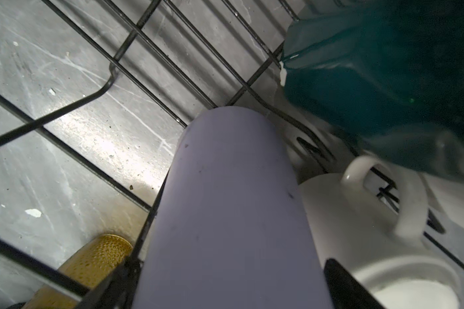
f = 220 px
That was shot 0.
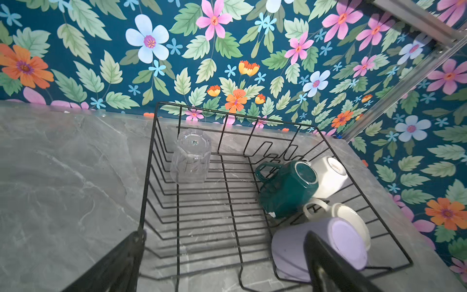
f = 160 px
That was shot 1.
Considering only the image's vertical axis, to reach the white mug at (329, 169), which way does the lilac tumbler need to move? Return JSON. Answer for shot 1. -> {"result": "up"}
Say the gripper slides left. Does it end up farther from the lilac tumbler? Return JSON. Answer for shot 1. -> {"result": true}
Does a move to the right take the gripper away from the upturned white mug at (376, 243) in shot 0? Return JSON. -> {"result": false}
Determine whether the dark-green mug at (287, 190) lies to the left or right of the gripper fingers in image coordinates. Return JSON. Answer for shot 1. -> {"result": "right"}
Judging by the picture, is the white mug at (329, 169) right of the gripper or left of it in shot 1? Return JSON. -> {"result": "right"}
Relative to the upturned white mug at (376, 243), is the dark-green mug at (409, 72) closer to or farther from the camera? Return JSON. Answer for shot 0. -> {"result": "closer"}
